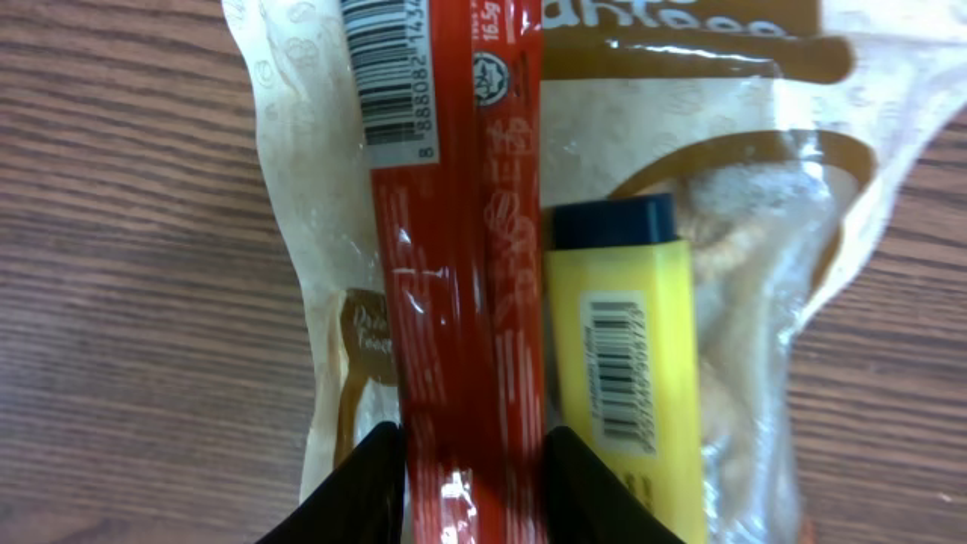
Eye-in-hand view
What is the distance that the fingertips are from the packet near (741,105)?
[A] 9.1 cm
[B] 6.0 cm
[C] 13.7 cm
A
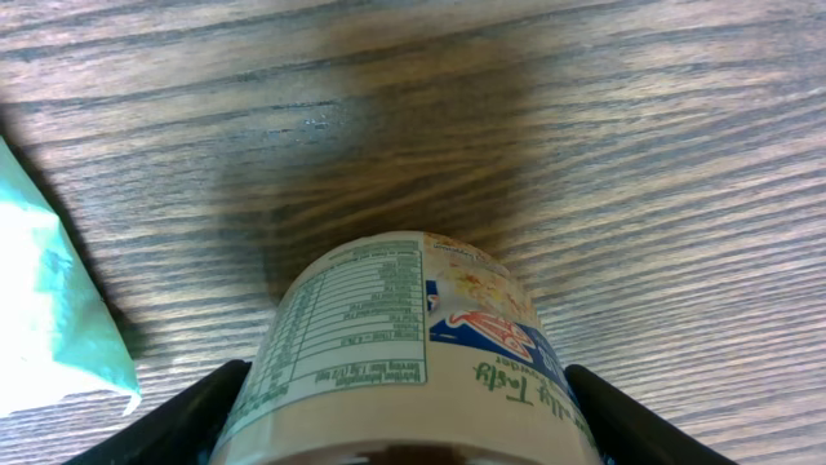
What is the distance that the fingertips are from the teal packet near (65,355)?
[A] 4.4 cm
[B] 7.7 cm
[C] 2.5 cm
B
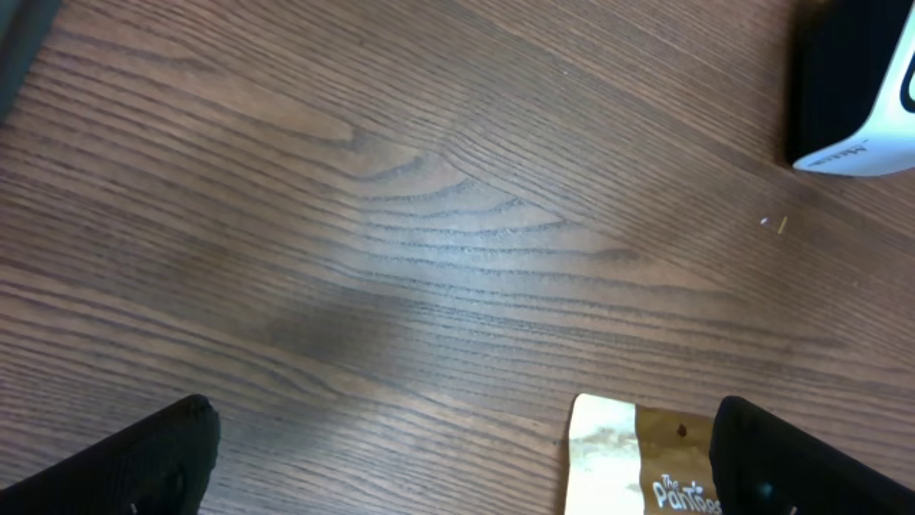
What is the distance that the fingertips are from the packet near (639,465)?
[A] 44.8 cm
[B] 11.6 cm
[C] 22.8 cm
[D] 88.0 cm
C
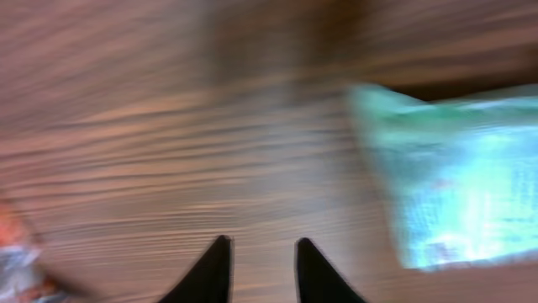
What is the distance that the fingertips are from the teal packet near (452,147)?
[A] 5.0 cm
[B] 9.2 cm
B
